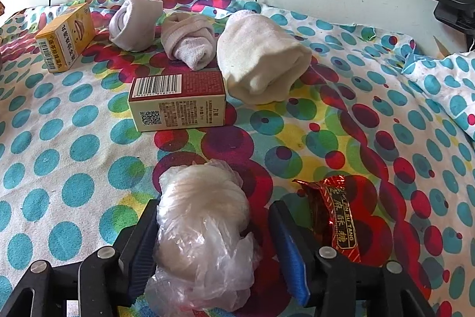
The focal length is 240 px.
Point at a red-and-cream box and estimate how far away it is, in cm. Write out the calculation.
Pixel: (189, 99)
Edges: (129, 104), (224, 97)
Size in pixels = sqrt((224 - 129)^2 + (104 - 97)^2) = 95 px
True size: about 6.0 cm
Depth = focal length * true size / size in pixels = 240 * 6.0 / 95 = 15.2 cm
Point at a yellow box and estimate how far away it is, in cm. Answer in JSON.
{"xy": [63, 39], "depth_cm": 20.0}
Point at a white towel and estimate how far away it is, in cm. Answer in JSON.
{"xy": [260, 60], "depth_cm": 14.7}
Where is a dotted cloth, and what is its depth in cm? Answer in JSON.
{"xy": [50, 168], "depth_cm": 14.3}
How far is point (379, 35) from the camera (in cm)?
27.1
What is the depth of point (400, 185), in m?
0.134
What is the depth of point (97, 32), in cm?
27.6
